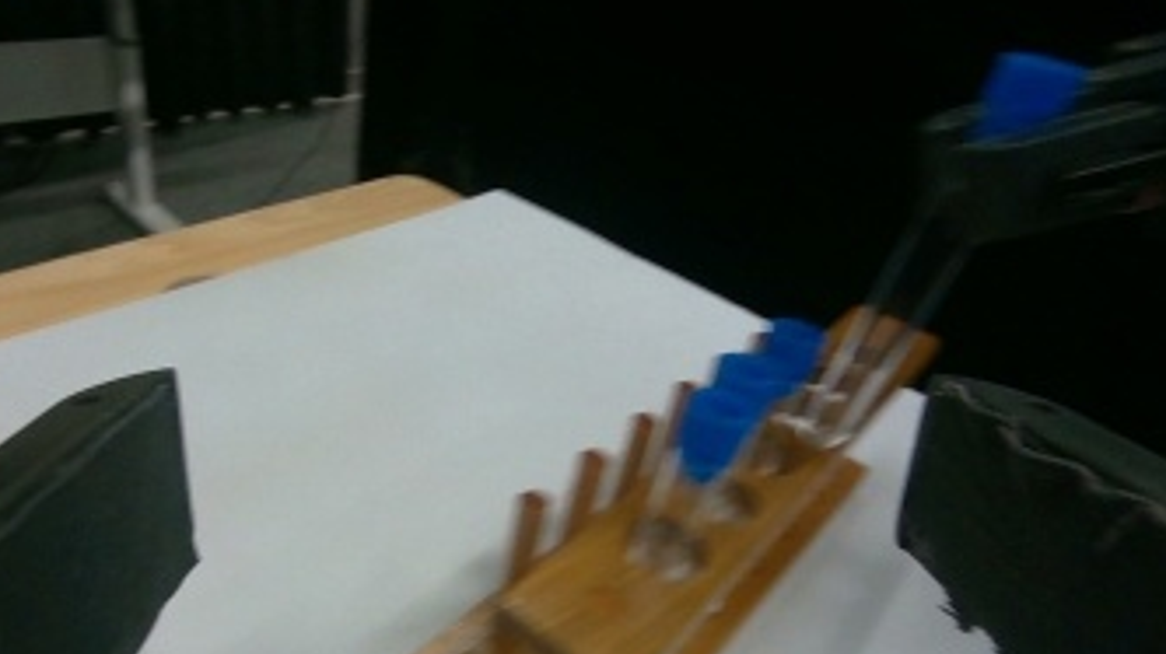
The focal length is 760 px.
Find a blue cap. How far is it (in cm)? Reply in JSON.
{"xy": [1031, 85], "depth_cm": 17.8}
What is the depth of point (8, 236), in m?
1.63
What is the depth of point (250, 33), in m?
2.26
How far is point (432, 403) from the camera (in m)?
0.37
